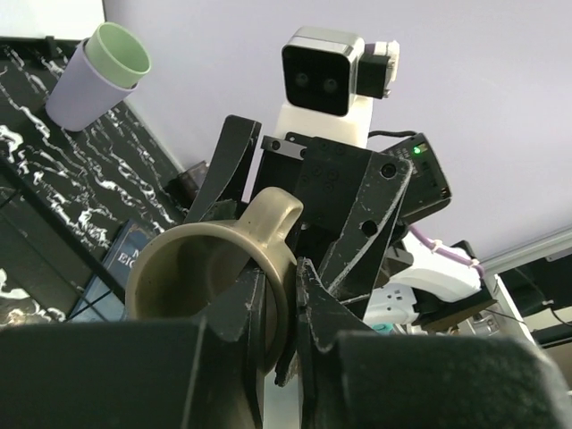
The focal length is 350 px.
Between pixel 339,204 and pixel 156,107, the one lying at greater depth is pixel 156,107.
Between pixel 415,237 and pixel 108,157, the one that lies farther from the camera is pixel 108,157.
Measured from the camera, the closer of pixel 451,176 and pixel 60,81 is pixel 60,81.
